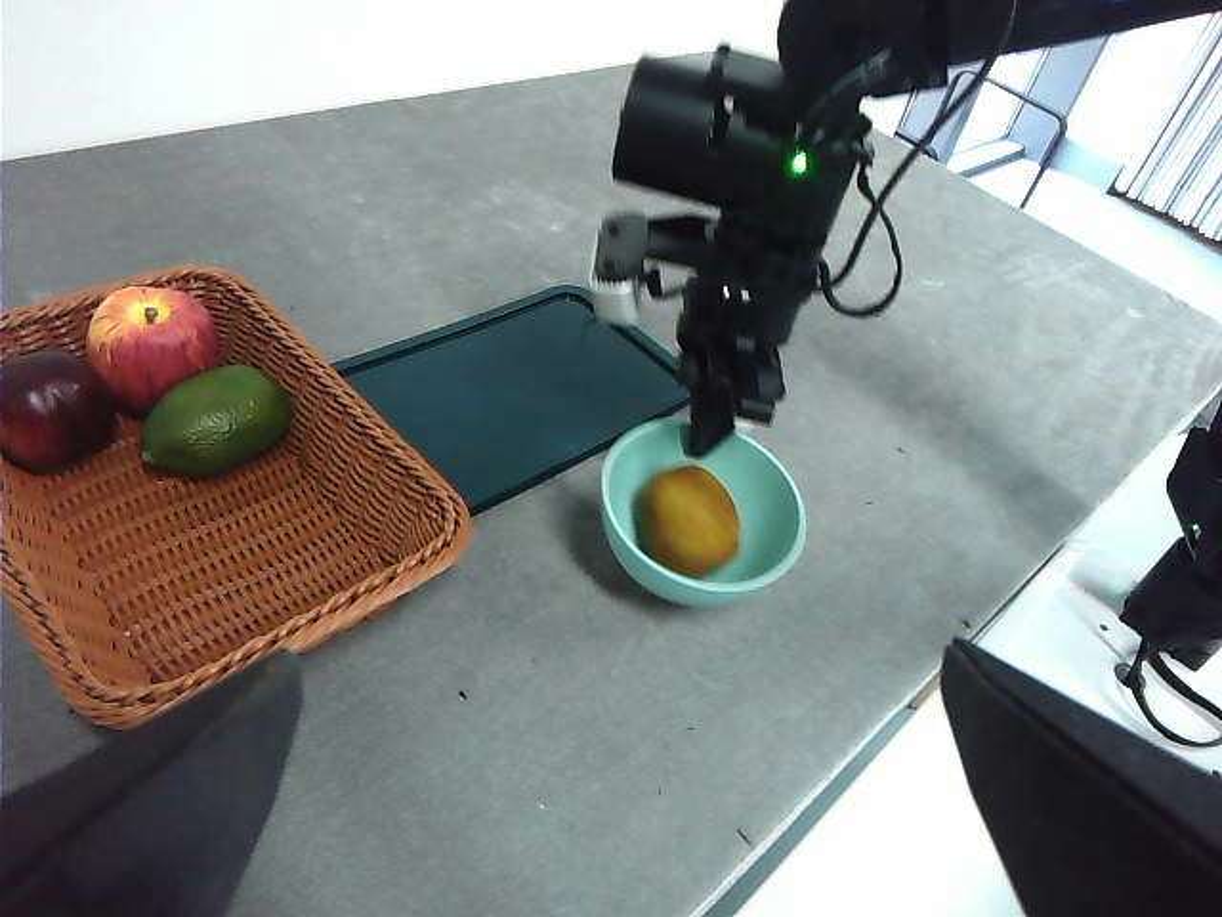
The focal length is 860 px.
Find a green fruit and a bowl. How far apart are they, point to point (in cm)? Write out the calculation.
Green fruit: pixel (226, 415), depth ≈ 48.5 cm
Bowl: pixel (766, 495), depth ≈ 53.3 cm
Gap across the image ≈ 31.3 cm
Depth gap = 53.3 − 48.5 = 4.8 cm
Straight-line distance = √(gap across the image² + depth gap²) = √(31.3² + 4.8²) = 31.7 cm
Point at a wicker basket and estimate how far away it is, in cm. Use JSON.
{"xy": [149, 583], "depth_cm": 45.4}
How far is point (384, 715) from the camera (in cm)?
43.7
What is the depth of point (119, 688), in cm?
35.9
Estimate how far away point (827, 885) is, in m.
0.418
